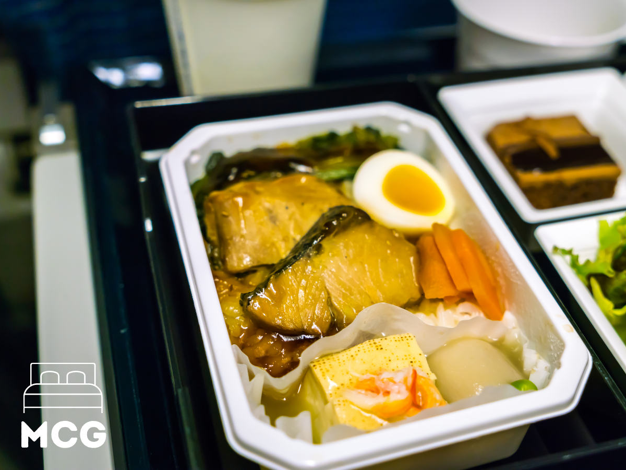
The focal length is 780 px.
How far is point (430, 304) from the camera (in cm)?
30.6
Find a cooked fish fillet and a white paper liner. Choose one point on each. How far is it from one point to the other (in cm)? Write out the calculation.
Cooked fish fillet: pixel (340, 272), depth: about 28.9 cm
White paper liner: pixel (380, 329), depth: about 28.6 cm
Gap in the image plane: about 2.5 cm
Depth gap = 28.9 - 28.6 = 0.3 cm
Total distance = sqrt(gap in the image plane^2 + depth gap^2) = sqrt(2.5^2 + 0.3^2) = 2.5 cm
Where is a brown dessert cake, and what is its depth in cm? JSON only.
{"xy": [555, 161], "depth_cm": 38.3}
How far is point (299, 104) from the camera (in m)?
0.37
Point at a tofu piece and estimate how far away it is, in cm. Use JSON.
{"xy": [363, 365], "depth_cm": 26.6}
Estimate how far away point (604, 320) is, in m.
0.29
